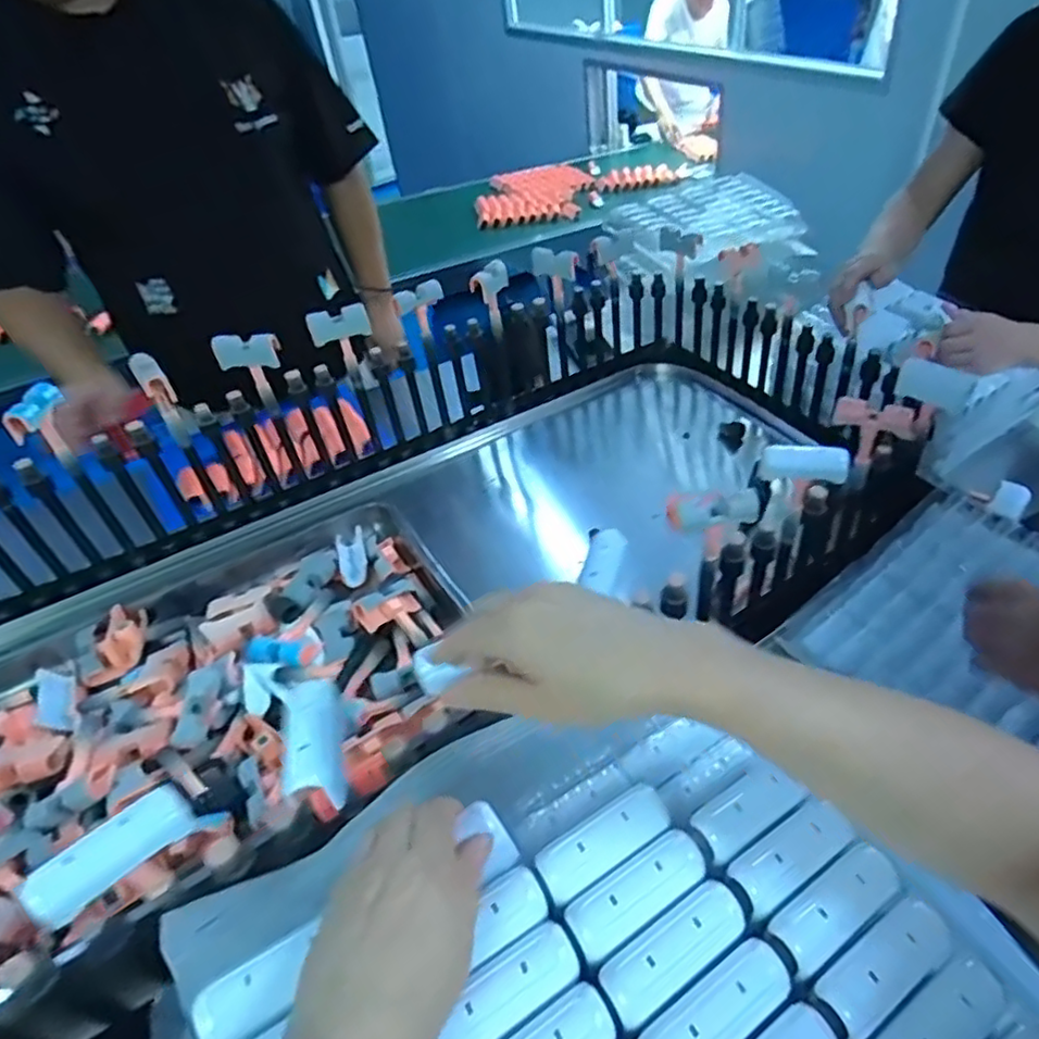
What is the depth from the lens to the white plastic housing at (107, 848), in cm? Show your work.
Edge pixels: (27, 914), (185, 799)
True span across the line of sight ≈ 11.0 cm
Apparent span = √((185 − 27)² + (914 − 799)²) = 195 px
Focal length ≈ 670 px
Distance from the camera = focal length × true span / apparent span = 670 × 11.0 / 195 = 37.8 cm
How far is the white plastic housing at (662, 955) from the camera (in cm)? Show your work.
Edge pixels: (612, 1005), (734, 894)
True span across the line of sight ≈ 8.1 cm
Apparent span = √((734 − 612)² + (1005 − 894)²) = 165 px
Distance from the camera = focal length × true span / apparent span = 670 × 8.1 / 165 = 32.9 cm
